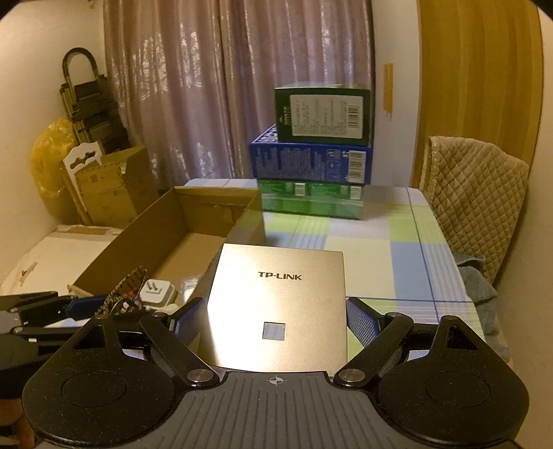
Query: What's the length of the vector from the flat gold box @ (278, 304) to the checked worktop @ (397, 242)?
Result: Close to 484 mm.
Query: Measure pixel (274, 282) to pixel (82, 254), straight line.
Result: Around 1341 mm, point to point.
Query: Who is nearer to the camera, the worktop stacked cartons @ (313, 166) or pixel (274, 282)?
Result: Going with pixel (274, 282).
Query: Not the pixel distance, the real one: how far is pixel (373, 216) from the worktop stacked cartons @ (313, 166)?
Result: roughly 206 mm
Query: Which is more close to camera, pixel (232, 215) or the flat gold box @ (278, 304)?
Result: The flat gold box @ (278, 304), I think.
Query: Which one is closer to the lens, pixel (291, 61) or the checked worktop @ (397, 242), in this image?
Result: The checked worktop @ (397, 242).
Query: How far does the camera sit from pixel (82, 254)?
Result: I'd estimate 1051 mm.
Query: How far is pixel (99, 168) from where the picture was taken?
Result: 1077 mm from the camera.
